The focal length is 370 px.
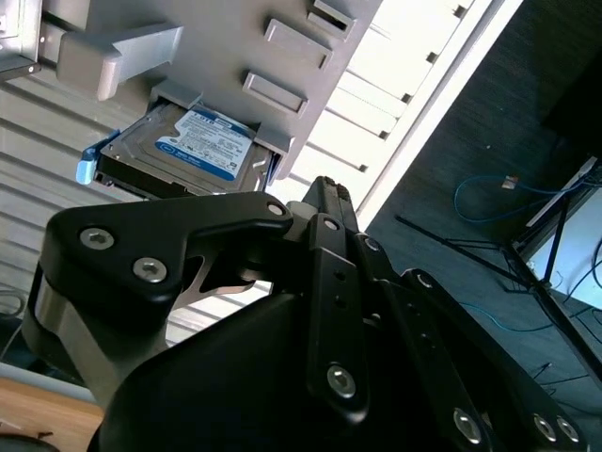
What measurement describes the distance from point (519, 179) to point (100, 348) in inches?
57.89

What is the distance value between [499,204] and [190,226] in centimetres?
146.5

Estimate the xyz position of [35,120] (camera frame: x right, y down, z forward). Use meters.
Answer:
(-0.268, -0.105, 0.372)

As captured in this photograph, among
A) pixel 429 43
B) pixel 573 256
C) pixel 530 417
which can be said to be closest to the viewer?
pixel 530 417

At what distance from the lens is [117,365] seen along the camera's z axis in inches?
2.60

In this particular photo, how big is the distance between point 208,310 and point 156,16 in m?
0.345

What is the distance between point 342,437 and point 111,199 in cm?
42.4

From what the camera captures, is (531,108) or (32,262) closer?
(32,262)

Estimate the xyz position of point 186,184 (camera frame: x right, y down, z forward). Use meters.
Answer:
(-0.072, -0.025, 0.235)

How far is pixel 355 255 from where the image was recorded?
4.66 inches

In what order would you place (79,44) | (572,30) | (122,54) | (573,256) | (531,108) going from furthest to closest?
1. (573,256)
2. (531,108)
3. (572,30)
4. (122,54)
5. (79,44)

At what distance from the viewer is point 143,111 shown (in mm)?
359

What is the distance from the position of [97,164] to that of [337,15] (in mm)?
208

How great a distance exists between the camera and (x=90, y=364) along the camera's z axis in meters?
0.071

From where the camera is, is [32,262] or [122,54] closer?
[122,54]

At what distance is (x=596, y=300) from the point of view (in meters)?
1.402

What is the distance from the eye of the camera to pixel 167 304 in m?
0.073

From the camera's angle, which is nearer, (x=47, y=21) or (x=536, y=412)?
(x=536, y=412)

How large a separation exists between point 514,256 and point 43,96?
132.3 cm

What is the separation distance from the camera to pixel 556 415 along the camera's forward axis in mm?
83

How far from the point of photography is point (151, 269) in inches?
2.94

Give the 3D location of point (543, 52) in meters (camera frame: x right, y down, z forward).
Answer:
(0.711, -0.503, 1.077)

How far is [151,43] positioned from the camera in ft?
0.897
